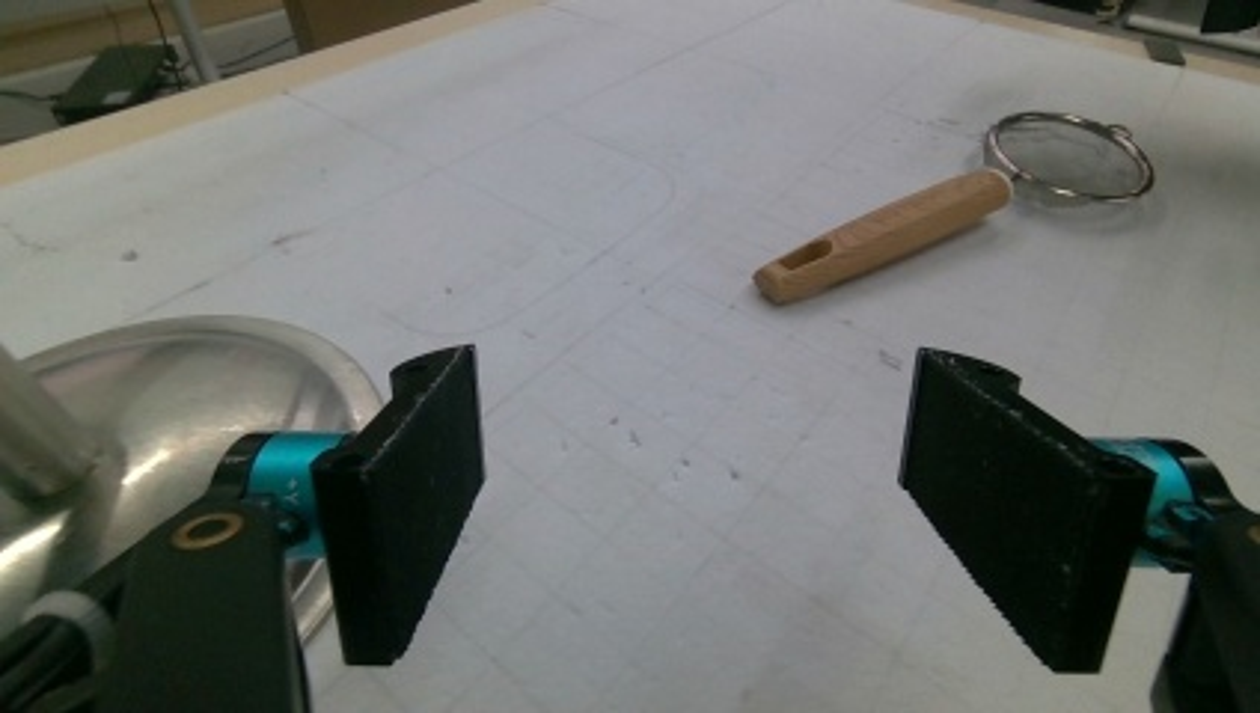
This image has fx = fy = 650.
Judging by the image, how wide do you think the wooden handle is? Tell me briefly.
=> Something like 2.1 centimetres.
Tell me the distance from the viewpoint to the wooden handle. Tell me briefly.
=> Estimated at 24.8 centimetres.
